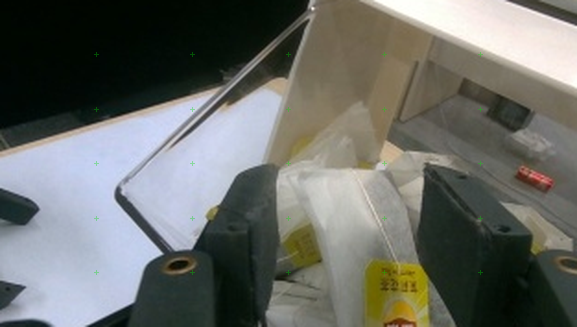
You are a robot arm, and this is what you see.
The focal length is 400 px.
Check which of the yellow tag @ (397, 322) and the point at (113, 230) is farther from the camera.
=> the point at (113, 230)
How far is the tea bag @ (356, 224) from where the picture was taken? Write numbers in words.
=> one hundred fourteen millimetres
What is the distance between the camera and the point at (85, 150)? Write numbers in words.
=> four hundred thirty-three millimetres
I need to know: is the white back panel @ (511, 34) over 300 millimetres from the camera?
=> no
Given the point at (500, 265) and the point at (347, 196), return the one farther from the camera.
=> the point at (347, 196)
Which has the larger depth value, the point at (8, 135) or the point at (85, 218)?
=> the point at (8, 135)
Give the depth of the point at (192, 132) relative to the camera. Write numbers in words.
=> one hundred twenty-nine millimetres
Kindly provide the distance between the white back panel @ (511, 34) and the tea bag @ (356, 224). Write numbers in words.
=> seventy-seven millimetres
